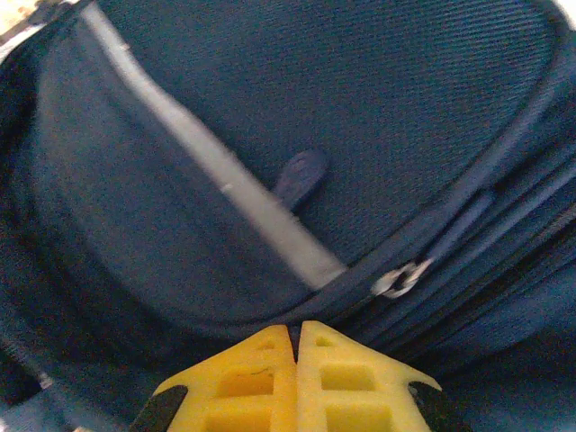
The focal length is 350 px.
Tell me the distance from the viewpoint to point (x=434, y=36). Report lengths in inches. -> 4.4
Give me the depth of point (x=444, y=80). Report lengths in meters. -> 0.109
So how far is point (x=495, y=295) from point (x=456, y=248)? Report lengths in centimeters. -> 1.8
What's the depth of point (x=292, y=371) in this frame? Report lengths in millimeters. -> 69
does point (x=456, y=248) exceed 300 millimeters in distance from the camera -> nope
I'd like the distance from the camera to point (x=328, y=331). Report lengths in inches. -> 3.4
